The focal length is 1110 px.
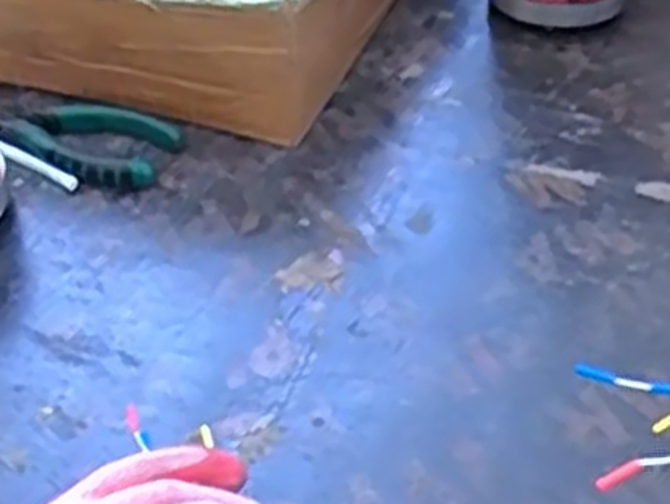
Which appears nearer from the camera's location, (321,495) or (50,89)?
(321,495)

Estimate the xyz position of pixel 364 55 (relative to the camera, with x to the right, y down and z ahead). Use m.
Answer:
(0.018, -0.118, 0.663)

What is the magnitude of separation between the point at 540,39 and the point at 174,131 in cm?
23.3

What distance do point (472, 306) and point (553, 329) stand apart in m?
0.04

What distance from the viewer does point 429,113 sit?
0.62 meters

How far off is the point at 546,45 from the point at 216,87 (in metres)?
0.21

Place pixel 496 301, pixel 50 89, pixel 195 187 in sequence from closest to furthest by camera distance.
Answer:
pixel 496 301, pixel 195 187, pixel 50 89

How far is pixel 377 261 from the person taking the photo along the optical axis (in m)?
0.53

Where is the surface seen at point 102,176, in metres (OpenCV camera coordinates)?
(-0.122, -0.040, 0.573)

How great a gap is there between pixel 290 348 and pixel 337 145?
0.15 metres

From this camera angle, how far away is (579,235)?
544 millimetres

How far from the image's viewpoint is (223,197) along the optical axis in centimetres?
56.9

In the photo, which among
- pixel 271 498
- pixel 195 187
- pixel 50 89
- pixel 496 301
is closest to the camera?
pixel 271 498

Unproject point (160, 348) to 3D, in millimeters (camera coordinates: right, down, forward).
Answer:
(-79, 43, 498)

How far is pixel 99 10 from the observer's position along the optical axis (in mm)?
568

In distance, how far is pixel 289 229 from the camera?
553mm

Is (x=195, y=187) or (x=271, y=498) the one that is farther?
(x=195, y=187)

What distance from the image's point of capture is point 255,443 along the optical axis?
0.46 meters

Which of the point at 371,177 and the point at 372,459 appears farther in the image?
the point at 371,177

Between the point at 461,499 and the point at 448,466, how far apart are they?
0.02 m

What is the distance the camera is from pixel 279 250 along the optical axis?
0.54 meters

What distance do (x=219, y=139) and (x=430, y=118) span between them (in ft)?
0.39

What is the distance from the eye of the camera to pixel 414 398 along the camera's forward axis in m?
0.48
